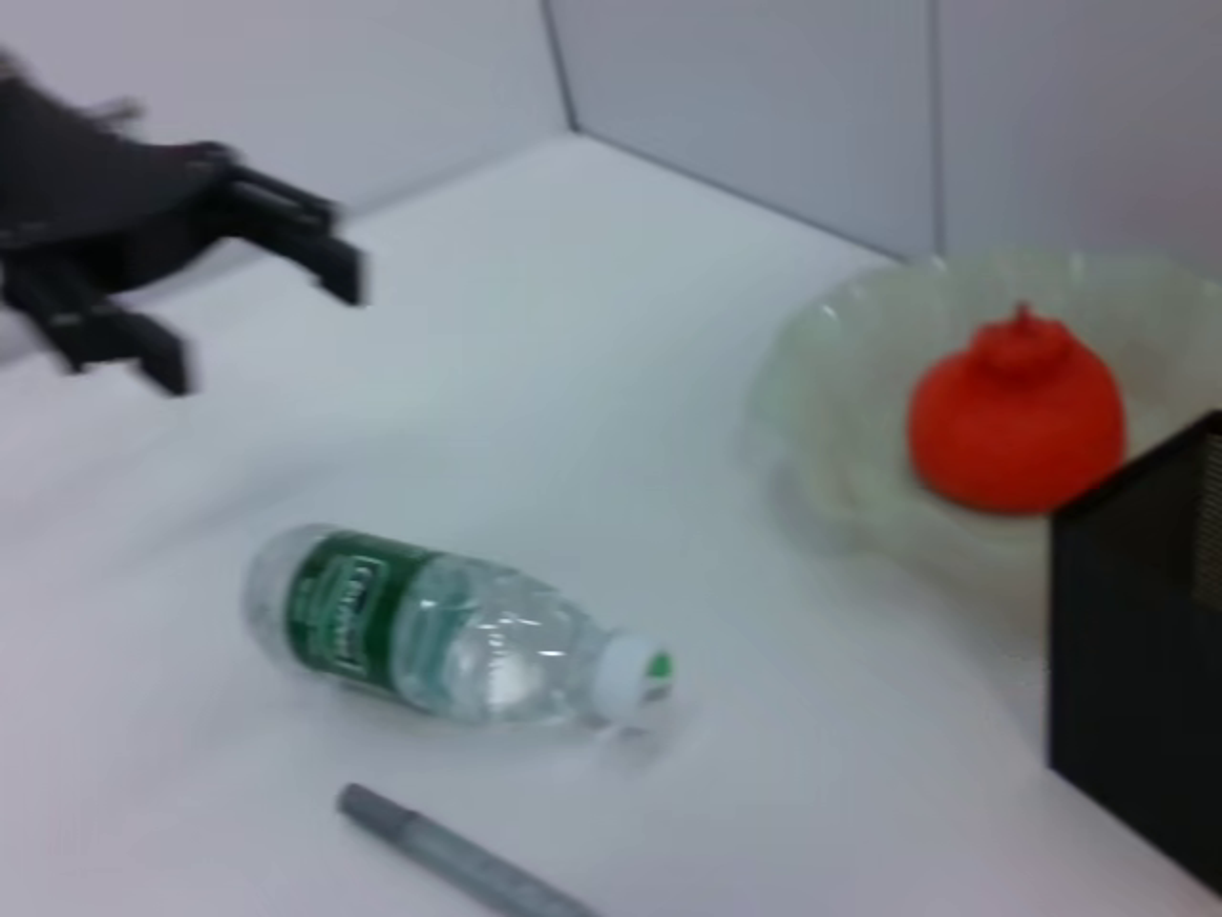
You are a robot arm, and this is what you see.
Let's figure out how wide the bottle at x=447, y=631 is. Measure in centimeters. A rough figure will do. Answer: 6 cm wide.
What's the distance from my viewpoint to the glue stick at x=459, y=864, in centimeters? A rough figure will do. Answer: 39 cm or so.
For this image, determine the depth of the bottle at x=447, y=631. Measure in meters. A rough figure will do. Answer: 0.42 m or so.
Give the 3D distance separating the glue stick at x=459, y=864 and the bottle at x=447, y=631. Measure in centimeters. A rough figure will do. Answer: They're about 8 cm apart.
